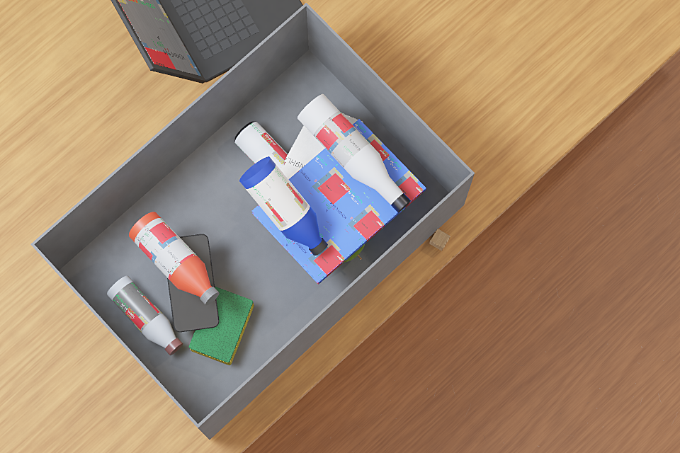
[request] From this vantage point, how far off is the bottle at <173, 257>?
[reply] Approximately 8 feet.
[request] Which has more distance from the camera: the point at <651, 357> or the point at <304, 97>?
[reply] The point at <651, 357>.
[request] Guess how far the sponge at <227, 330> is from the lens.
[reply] Approximately 8 feet.
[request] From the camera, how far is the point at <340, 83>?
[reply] Approximately 9 feet.
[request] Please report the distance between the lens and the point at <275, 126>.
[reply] Approximately 9 feet.
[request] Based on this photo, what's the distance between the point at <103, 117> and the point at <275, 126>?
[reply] Approximately 1 foot.
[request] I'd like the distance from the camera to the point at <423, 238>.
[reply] Approximately 9 feet.
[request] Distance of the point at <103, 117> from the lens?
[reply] Approximately 9 feet.
